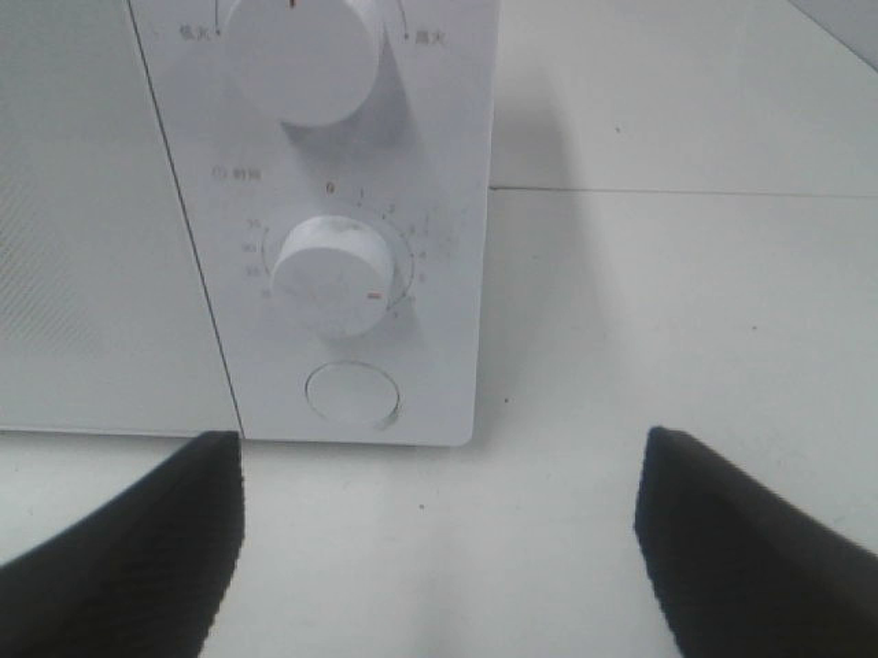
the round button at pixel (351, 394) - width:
35 mm.
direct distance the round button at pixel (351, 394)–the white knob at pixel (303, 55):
135 mm.
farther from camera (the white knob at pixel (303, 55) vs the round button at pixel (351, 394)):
The round button.
